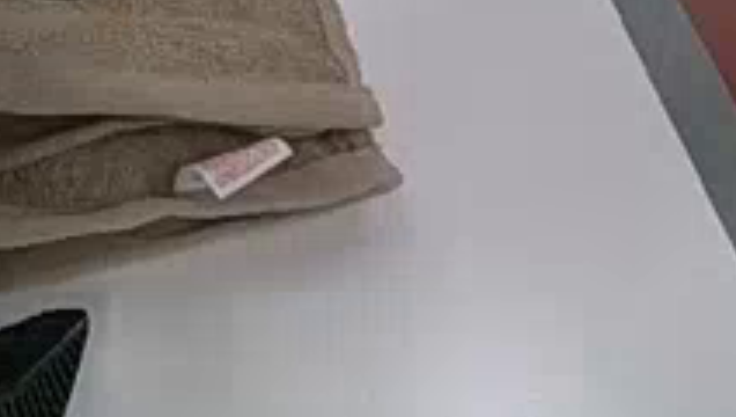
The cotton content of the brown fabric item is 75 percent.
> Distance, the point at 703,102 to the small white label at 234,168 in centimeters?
~188.8 cm
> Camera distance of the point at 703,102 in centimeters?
~188.2 cm
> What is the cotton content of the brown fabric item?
75 percent
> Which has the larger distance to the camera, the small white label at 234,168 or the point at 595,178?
the point at 595,178
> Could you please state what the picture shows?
The picture shows a folded brown towel with a small label resting on a white surface, with a dark ridged object at the lower left corner.
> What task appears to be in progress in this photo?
Possibly folding or handling cloth
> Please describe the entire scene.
A brown towel lies folded on a plain white surface, with a small white label bearing reddish print protruding from its layers. A dark, ridged object, likely part of a gripper, enters at the lower left. Beyond the edge of the white surface, a grey band and a reddish area are visible at the upper right.
